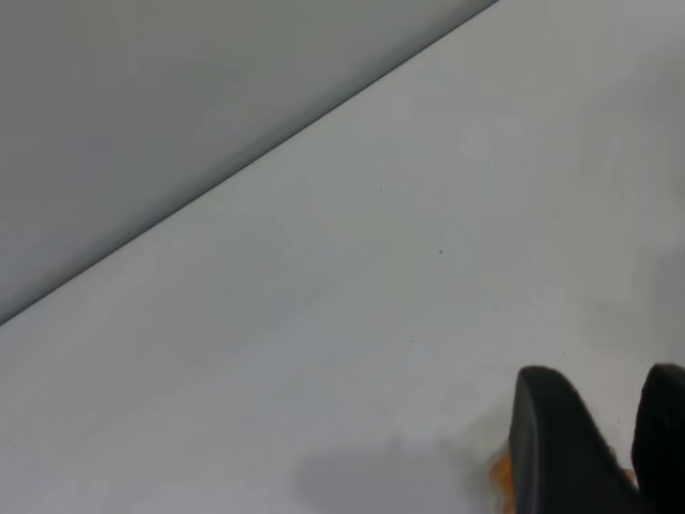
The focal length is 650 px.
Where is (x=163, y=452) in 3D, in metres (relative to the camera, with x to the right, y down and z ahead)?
(-0.107, 0.108, 0.380)

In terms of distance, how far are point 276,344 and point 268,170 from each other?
0.406 feet

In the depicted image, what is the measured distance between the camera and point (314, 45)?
1.365 feet

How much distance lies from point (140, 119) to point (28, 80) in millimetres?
71

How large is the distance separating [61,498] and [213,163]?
22.7cm

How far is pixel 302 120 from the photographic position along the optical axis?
46.8cm

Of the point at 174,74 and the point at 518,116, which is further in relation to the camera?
the point at 518,116

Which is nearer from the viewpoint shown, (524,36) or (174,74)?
(174,74)

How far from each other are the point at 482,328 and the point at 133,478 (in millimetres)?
217

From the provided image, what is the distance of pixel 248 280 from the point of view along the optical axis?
0.418 m

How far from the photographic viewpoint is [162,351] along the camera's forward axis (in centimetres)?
40.7

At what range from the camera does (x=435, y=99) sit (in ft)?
1.476

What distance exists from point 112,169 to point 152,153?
26 mm

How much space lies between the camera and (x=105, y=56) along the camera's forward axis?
0.333 m

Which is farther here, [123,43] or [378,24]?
[378,24]

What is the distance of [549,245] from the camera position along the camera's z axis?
15.54 inches

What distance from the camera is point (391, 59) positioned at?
47.2 cm

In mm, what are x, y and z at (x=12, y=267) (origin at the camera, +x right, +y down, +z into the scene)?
(-211, 1, 414)

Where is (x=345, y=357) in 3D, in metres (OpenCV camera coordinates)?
(-0.003, 0.055, 0.387)

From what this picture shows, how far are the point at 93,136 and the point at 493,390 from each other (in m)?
0.265

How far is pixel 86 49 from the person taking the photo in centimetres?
32.4
